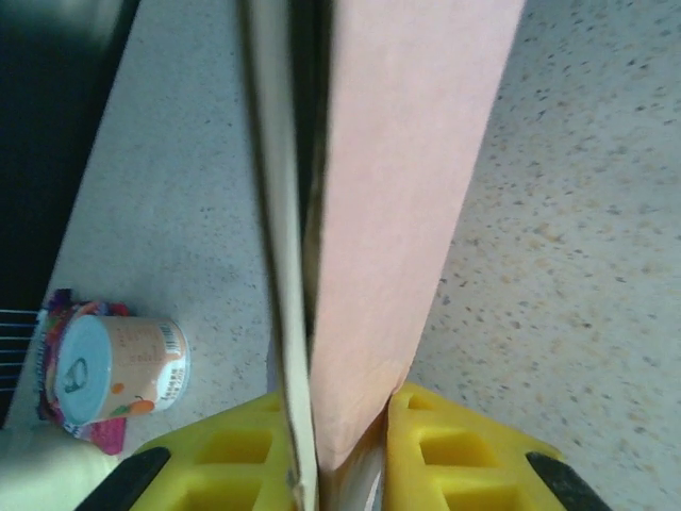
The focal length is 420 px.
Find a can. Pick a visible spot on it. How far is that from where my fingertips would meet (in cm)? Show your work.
Where the fingertips would meet: at (346, 407), depth: about 9.3 cm
Can: at (121, 364), depth: about 27.4 cm
Forward = object depth - fingertip depth = 27.4 - 9.3 = 18.1 cm
Right of the fingertips: about -14.7 cm
Down from the fingertips: about 3.9 cm
Straight-line distance = sqrt(forward^2 + right^2 + down^2) = sqrt(18.1^2 + (-14.7)^2 + 3.9^2) = 23.6 cm
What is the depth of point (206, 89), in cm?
36.1
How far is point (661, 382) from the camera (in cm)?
15.1
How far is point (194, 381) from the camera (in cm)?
31.0
